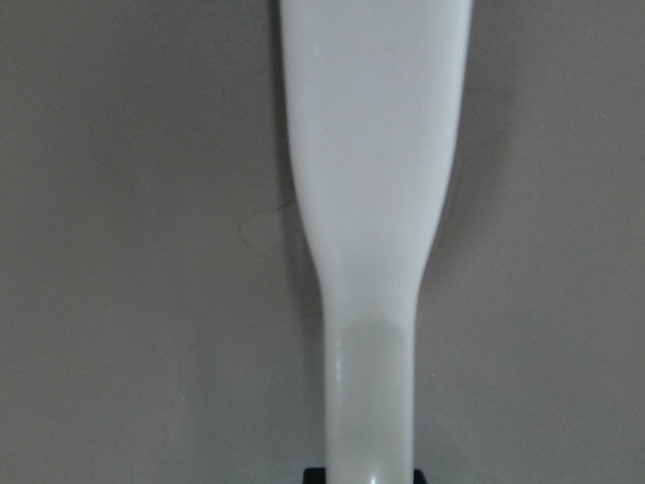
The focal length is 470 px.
From where the picture was taken, pixel [505, 207] is about 18 centimetres away.
Measured from the camera, pixel [222, 471] is 22 centimetres away.
Checking pixel [319, 71] against pixel [264, 241], the one with less depth is pixel [319, 71].
The z-distance from the camera to pixel [493, 326] is 20 centimetres.
The distance between the lens and pixel [195, 314] is 19 centimetres.
From the look of it, pixel [15, 58] is 16 centimetres from the camera.
Measured point to point, pixel [505, 207] and pixel [264, 241] are 9 centimetres apart.
